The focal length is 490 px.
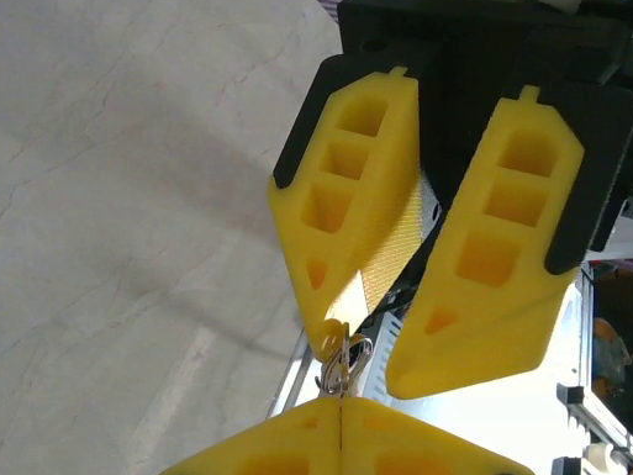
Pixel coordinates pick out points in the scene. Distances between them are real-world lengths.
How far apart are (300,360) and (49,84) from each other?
29.4 centimetres

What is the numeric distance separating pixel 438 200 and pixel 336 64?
0.06m

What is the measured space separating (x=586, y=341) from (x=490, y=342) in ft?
2.74

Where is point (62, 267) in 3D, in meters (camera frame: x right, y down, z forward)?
(-0.169, 0.020, 0.328)

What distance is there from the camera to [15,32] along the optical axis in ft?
1.14

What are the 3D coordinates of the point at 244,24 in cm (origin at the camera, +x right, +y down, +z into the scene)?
(-7.2, -21.6, 49.3)

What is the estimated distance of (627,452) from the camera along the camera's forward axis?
75.8 cm

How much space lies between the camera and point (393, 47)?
12.1 cm

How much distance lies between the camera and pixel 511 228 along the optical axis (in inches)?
3.56

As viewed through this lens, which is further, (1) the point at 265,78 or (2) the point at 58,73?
(1) the point at 265,78

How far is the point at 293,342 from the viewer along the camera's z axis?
43.5cm

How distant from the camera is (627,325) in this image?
2.54 m

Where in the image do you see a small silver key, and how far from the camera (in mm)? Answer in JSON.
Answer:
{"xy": [342, 365], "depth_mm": 100}

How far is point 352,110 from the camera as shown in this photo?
0.12 m

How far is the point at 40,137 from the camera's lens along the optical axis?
0.34 metres

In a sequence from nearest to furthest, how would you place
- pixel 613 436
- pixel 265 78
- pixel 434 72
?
1. pixel 434 72
2. pixel 265 78
3. pixel 613 436

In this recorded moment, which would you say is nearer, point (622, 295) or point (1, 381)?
point (1, 381)

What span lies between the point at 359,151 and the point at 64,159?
30.3cm
